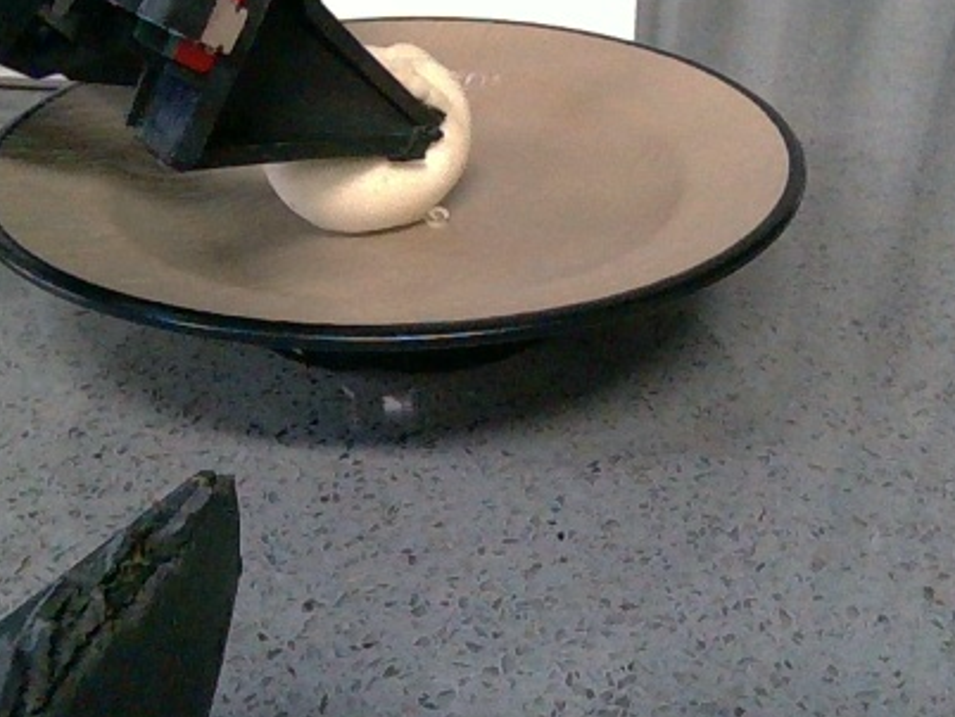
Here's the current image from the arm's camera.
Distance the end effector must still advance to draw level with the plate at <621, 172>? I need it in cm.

20.1

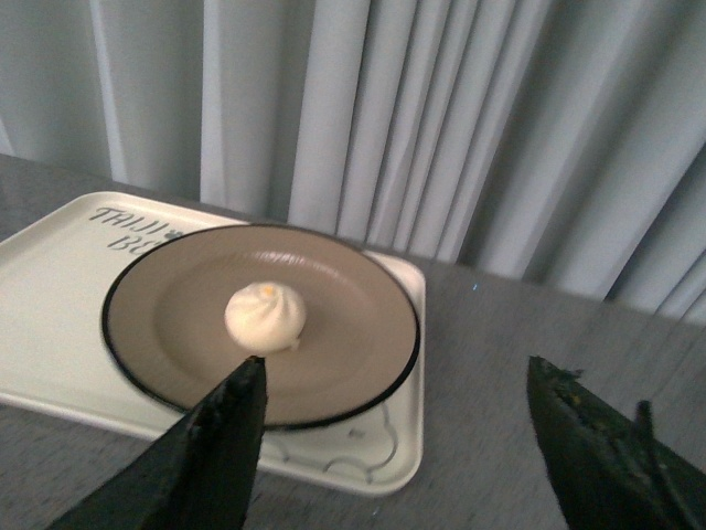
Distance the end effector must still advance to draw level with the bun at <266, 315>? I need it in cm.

17.6

